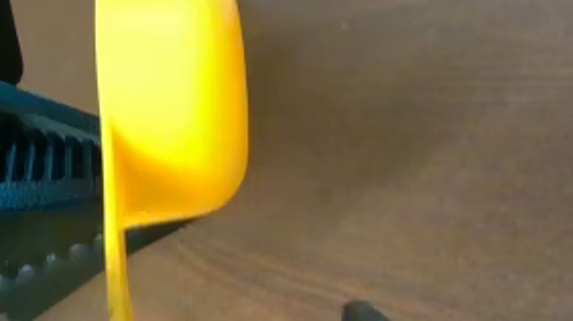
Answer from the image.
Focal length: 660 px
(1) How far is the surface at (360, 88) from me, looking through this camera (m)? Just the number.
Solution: 0.550
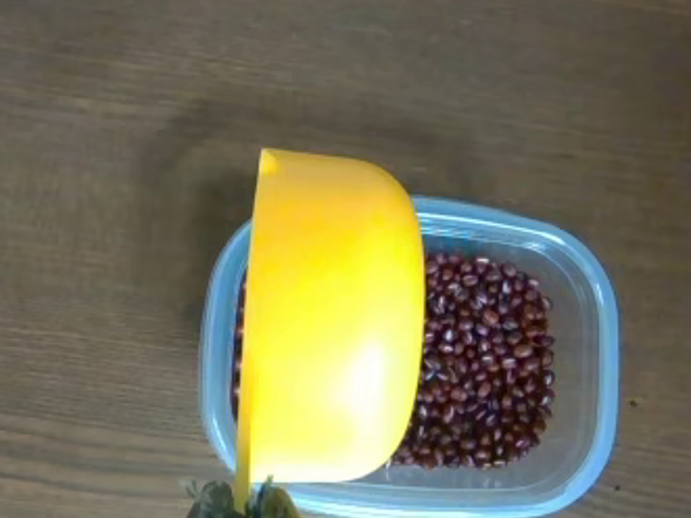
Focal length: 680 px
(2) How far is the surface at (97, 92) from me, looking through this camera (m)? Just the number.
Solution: 0.315
